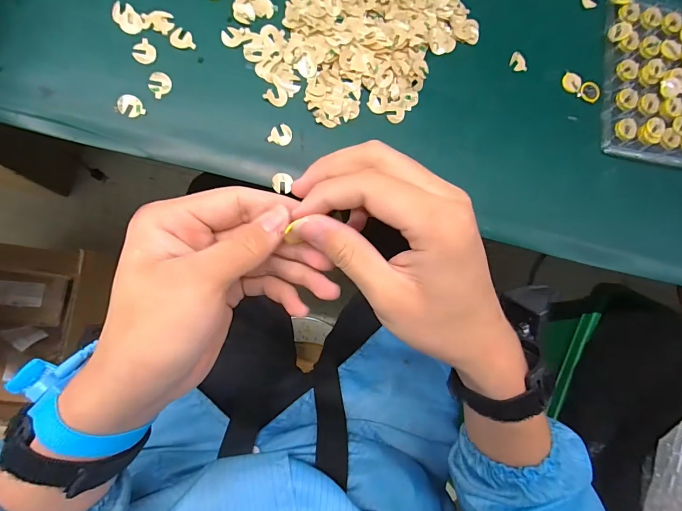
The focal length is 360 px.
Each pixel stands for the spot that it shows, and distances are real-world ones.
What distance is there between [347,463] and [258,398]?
124 mm

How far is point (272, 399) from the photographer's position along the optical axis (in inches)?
16.44

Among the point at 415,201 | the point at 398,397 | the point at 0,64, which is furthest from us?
the point at 398,397

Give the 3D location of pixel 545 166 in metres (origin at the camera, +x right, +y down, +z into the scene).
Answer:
(0.201, -0.086, 0.349)

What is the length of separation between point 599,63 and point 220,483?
527 mm

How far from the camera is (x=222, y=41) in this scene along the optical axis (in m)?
0.33

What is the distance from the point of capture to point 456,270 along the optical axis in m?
0.17

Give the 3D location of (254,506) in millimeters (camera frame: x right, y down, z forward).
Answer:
(-70, 205, 292)

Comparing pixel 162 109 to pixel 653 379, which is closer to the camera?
pixel 162 109

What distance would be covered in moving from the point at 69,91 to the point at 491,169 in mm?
368

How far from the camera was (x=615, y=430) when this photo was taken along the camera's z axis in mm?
379

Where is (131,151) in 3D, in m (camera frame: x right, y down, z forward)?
(-0.169, -0.084, 0.308)

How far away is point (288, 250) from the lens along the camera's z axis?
222 mm

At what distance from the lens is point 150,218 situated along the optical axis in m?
0.19

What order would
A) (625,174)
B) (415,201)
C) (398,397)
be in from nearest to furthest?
(415,201), (625,174), (398,397)

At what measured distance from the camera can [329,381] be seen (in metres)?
0.44

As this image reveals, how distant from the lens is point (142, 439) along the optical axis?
0.762 feet

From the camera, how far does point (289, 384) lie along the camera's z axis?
1.437ft

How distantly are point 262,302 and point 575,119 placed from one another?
0.42 metres

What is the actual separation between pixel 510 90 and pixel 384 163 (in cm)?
24.0

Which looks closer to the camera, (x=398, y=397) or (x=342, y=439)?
(x=342, y=439)

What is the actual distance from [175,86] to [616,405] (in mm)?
562

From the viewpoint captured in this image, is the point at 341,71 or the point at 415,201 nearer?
the point at 415,201
